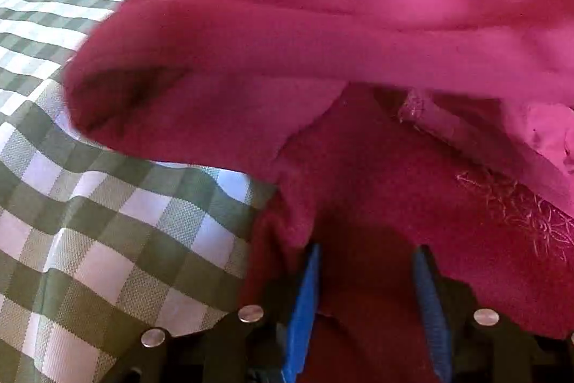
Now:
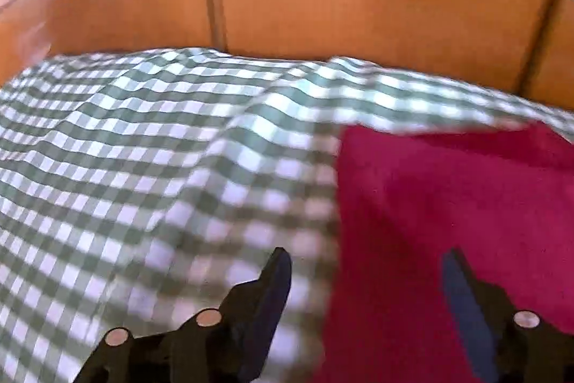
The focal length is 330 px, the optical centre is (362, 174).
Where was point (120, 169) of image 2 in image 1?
out of view
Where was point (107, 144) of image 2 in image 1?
out of view
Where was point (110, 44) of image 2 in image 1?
out of view
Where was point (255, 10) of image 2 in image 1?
out of view
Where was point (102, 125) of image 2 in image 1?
out of view
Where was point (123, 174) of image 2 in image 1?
out of view
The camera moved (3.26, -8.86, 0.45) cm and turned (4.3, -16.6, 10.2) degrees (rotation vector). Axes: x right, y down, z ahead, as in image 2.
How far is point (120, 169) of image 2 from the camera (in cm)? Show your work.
In image 1: out of view, so can't triangulate
Depth ~ 21.6 cm
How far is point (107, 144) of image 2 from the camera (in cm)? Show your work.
In image 1: out of view, so can't triangulate
Depth ~ 23.3 cm
